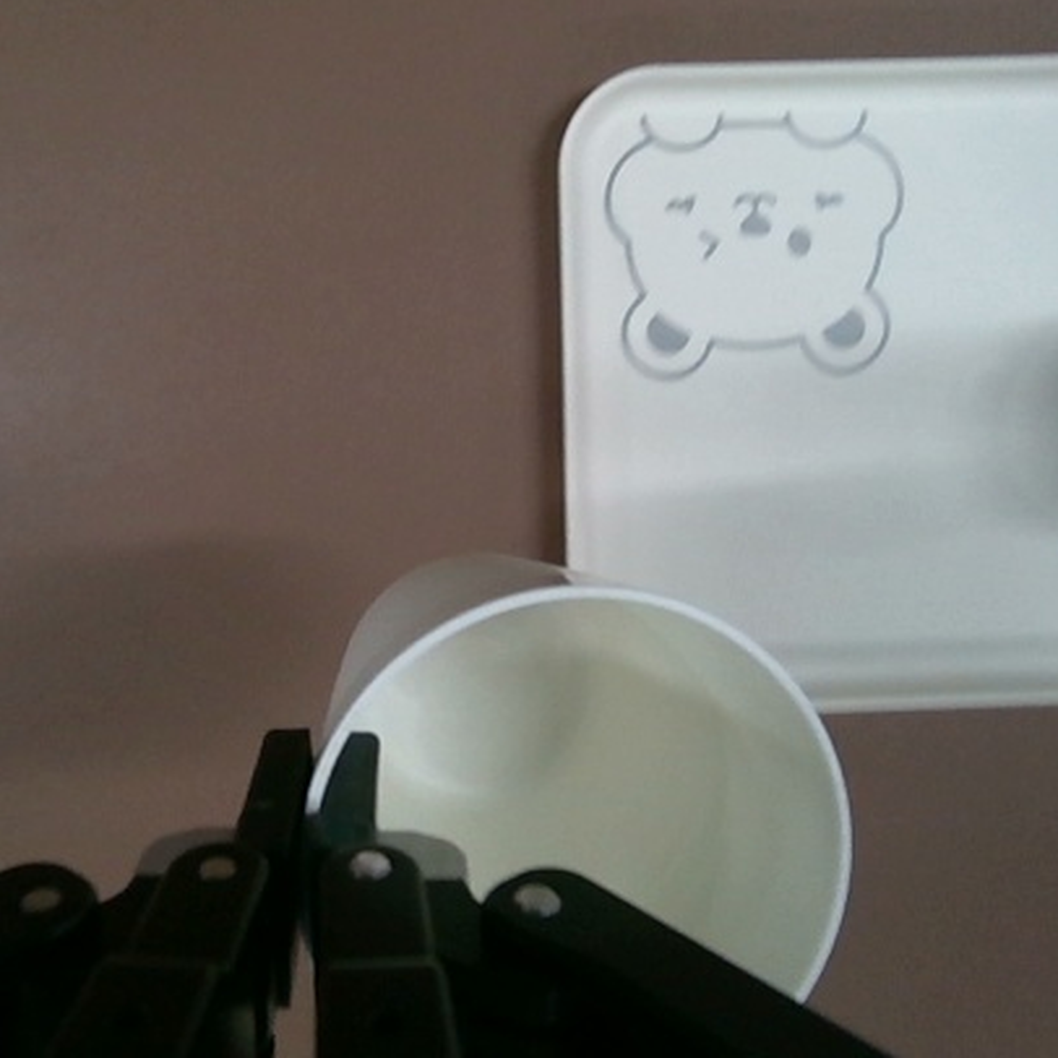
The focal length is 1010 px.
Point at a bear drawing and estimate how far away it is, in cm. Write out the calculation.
Pixel: (751, 225)
Endpoints: (627, 247), (882, 243)
Span in pixels = √((882 − 627)² + (247 − 243)²) = 255 px
Physical span ≈ 8.9 cm
Distance = focal length × physical span ÷ span in pixels = 1010 × 8.9 ÷ 255 = 35.3 cm
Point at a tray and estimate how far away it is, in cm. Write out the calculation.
Pixel: (879, 295)
Endpoints: (881, 61), (894, 707)
Span in pixels = √((894 − 881)² + (707 − 61)²) = 646 px
Physical span ≈ 22.4 cm
Distance = focal length × physical span ÷ span in pixels = 1010 × 22.4 ÷ 646 = 35.0 cm
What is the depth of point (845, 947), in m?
0.366
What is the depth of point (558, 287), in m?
0.351
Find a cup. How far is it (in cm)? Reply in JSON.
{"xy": [571, 720], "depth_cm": 21.6}
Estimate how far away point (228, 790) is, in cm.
36.3
